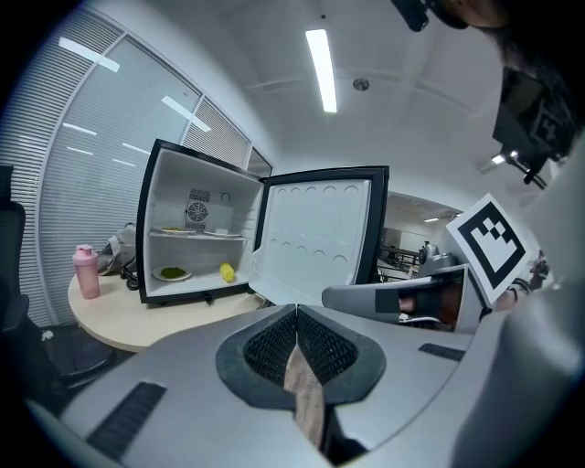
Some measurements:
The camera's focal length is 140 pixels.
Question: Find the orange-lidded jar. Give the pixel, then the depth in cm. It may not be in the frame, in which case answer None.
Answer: None

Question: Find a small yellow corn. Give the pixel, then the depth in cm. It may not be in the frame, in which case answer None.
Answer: (227, 271), 48 cm

